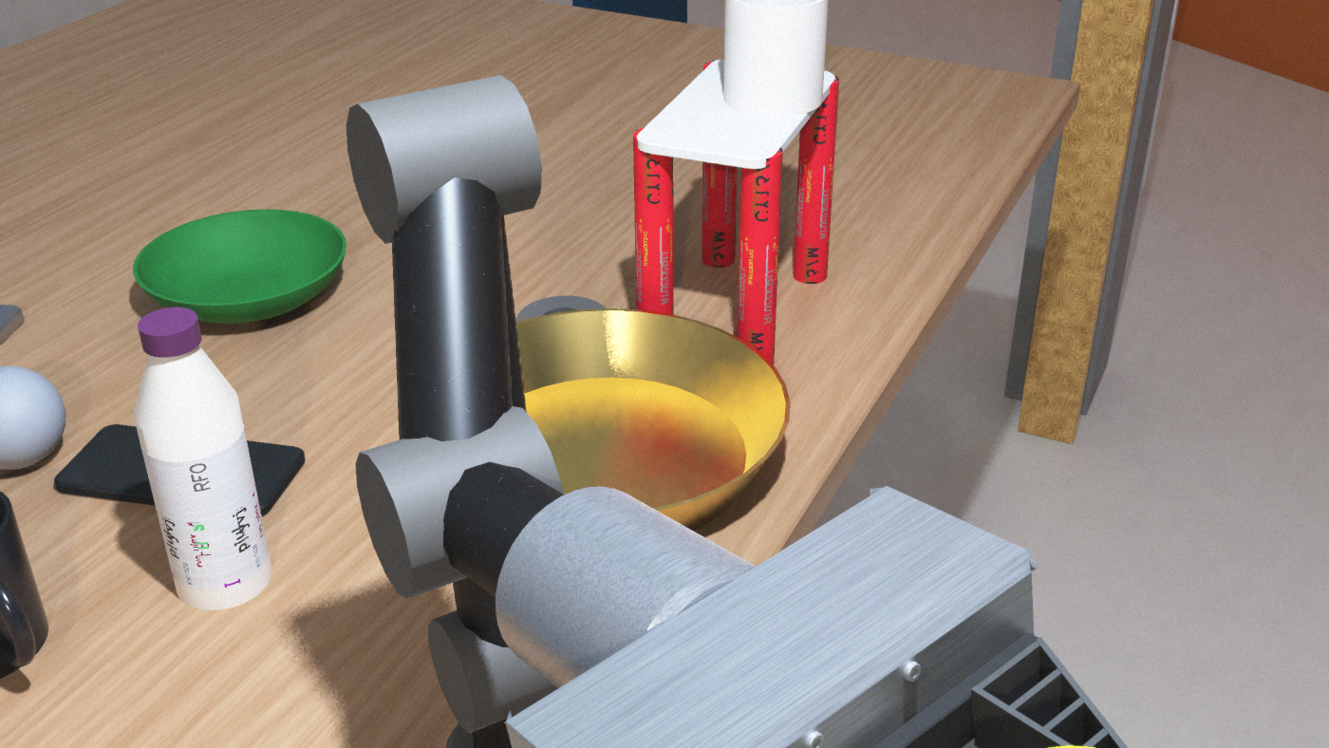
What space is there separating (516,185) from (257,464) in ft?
1.50

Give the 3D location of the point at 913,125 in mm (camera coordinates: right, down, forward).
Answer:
(246, -245, 1415)

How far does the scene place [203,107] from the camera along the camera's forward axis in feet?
4.81

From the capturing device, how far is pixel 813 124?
107.0cm

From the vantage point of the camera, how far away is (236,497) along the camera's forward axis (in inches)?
31.11

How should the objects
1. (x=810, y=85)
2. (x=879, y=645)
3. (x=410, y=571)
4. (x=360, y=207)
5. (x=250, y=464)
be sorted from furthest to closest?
(x=360, y=207), (x=810, y=85), (x=250, y=464), (x=410, y=571), (x=879, y=645)

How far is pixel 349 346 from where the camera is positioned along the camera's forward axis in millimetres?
1063

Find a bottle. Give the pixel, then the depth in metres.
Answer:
[198, 467], 0.766 metres

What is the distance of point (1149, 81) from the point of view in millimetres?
2120

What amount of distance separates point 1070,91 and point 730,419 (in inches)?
28.30

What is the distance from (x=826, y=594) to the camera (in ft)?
1.25

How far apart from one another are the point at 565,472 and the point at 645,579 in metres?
0.53

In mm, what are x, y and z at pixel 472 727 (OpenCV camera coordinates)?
(-85, 156, 632)

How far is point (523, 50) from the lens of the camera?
160.5 cm

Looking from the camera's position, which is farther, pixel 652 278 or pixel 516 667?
pixel 652 278

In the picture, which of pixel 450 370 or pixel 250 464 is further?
pixel 250 464

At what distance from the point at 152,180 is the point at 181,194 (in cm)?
4.6

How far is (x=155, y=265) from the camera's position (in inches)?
44.03
